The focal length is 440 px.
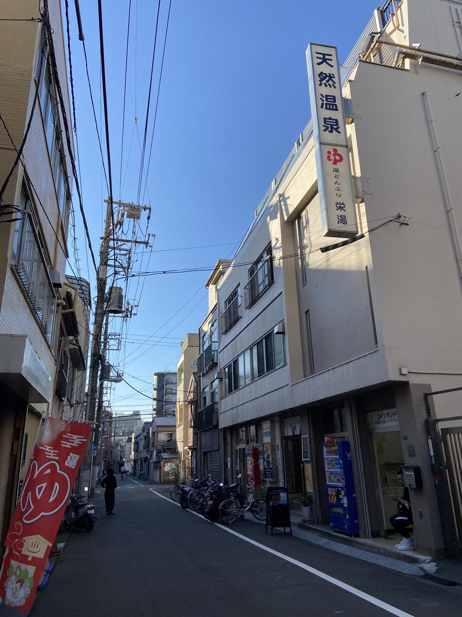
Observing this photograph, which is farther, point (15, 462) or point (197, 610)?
point (15, 462)

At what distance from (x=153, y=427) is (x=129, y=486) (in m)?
17.4

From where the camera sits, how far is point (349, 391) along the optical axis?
34.9ft

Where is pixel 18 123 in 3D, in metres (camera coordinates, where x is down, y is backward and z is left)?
(-2.96, -7.04, 3.39)

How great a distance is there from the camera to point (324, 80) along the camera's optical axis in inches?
456

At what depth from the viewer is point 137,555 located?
9.91 meters

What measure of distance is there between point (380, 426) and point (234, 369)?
12.4 m

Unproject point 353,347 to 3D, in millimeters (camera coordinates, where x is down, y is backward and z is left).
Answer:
(1025, -11664, -3236)

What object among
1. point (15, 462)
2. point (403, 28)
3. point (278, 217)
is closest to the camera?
point (15, 462)

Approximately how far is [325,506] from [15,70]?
1305 centimetres

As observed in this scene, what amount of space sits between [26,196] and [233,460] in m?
18.8

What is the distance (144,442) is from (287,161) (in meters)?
66.5

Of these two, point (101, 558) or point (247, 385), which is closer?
point (101, 558)

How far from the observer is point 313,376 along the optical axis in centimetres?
1273

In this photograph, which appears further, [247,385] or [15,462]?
[247,385]

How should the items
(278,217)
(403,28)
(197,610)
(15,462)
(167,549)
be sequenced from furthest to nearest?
(278,217), (403,28), (167,549), (15,462), (197,610)

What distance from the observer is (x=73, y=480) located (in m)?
5.20

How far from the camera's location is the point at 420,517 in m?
8.58

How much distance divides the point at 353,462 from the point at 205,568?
14.9 ft

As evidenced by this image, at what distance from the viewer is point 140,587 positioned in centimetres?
735

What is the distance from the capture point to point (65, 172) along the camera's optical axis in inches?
491

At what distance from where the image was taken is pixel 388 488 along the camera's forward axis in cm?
1105

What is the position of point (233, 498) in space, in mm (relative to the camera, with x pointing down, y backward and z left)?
(6636, -15422, -91)
